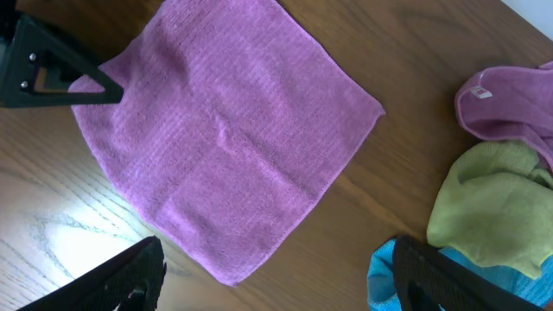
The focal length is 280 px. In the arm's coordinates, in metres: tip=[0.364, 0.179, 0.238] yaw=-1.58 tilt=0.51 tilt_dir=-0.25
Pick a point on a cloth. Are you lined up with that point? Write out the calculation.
Cloth: at (227, 141)
Going straight down, the gripper lands at: (248, 195)
Error right in the picture ≈ -0.026 m
Error up in the picture ≈ 0.066 m
Picture right, in the arm's axes = (cos(yaw), sin(yaw)) = (cos(-1.58), sin(-1.58)) = (-0.009, -1.000)
Picture up, in the arm's axes = (-sin(yaw), cos(yaw)) = (1.000, -0.009)
Move = error right · picture right + error up · picture up = -0.026 · (-0.009, -1.000) + 0.066 · (1.000, -0.009) = (0.066, 0.025) m
Goal = tip + move = (0.364, 0.179) + (0.066, 0.025) = (0.430, 0.204) m
Distance to move = √(0.066² + 0.025²) = 0.071 m
Lined up (within 0.02 m)? 0.071 ≥ 0.02, so no
